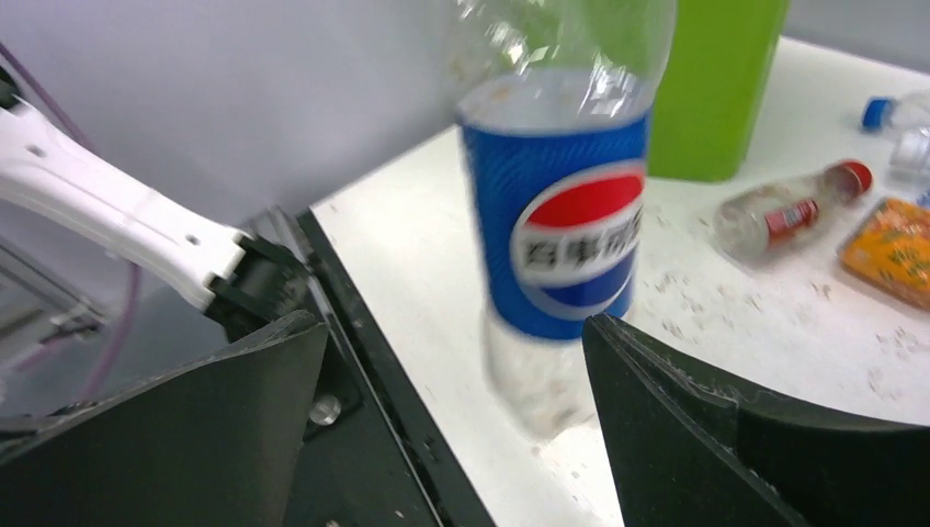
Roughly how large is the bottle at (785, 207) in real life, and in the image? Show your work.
Physical size ≈ 15.2 cm
Endpoints: (717, 242), (866, 167)
Size in the image = √((866 − 717)² + (242 − 167)²) = 167 px
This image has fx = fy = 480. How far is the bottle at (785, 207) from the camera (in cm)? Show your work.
Distance from the camera = focal length × physical size / size in the image = 480 × 15.2 / 167 = 43.7 cm
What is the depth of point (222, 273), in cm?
39.8
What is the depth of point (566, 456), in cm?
38.5
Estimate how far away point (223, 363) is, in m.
0.096
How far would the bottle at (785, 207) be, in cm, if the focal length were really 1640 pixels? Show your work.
Distance from the camera = focal length × physical size / size in the image = 1640 × 15.2 / 167 = 149.3 cm
